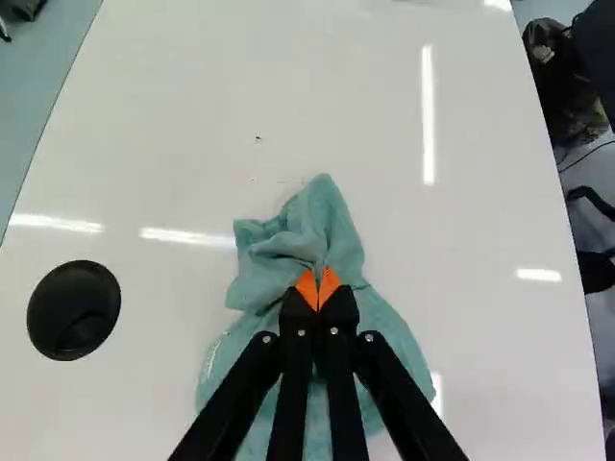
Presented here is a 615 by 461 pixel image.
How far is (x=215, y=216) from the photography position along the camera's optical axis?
0.23 metres

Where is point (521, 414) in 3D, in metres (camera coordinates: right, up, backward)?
(0.186, -0.160, -0.202)

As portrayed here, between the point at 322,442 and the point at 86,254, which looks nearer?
the point at 322,442

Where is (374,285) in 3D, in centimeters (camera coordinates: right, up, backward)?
(5.6, -4.5, -22.4)

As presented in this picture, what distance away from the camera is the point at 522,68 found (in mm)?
303

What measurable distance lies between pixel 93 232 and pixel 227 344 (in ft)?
0.58

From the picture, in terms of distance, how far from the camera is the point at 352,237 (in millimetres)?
212

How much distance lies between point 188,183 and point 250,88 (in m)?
0.14

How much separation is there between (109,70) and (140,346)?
12.85 inches

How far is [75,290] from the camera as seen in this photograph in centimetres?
20.9

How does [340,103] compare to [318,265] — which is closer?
[318,265]

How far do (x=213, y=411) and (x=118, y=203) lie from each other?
0.24 metres

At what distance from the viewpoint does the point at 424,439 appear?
0.262 ft

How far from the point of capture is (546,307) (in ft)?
0.74

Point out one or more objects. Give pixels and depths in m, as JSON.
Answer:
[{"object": "crumpled towel", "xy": [332, 225], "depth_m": 0.213}]

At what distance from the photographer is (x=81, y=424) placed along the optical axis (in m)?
0.18

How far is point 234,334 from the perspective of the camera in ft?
0.63

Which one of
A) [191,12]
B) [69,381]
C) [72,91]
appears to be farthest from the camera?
[191,12]
